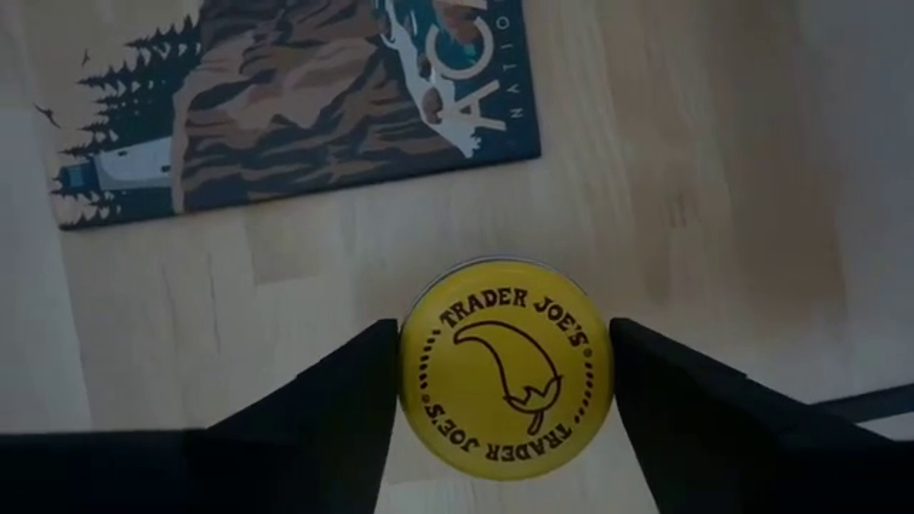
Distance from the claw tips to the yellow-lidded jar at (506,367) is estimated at 1.4 cm.
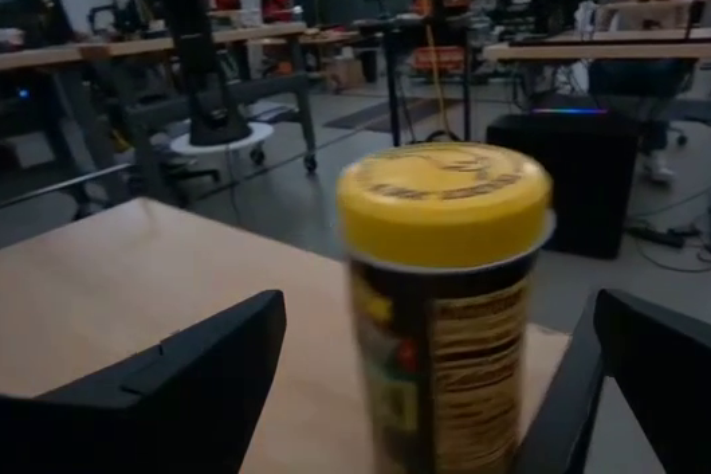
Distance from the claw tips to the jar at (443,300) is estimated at 1.7 cm.
